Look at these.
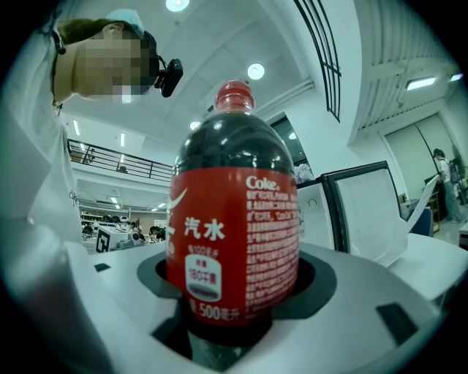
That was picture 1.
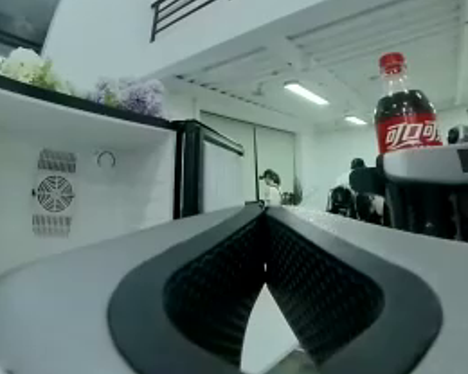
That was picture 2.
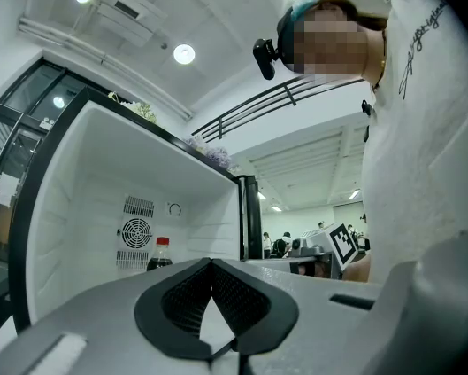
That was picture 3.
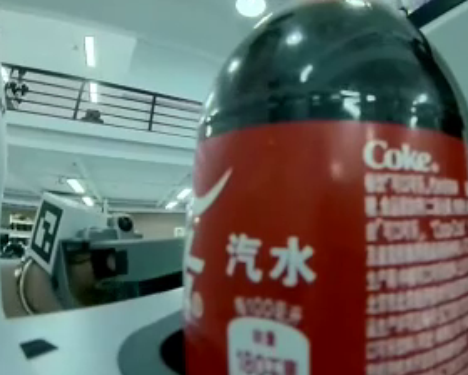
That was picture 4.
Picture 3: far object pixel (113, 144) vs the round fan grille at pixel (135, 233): round fan grille at pixel (135, 233)
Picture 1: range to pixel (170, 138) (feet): 14.1
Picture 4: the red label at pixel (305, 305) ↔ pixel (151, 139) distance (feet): 14.8
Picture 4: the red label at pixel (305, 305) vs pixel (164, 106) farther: pixel (164, 106)
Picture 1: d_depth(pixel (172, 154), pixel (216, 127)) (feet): 14.6
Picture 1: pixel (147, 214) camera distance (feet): 14.2
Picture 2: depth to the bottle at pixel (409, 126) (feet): 0.8
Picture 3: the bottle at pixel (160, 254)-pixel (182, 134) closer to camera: bottle at pixel (160, 254)
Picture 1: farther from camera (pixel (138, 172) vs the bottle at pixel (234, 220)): pixel (138, 172)
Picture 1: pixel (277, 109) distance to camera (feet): 11.6
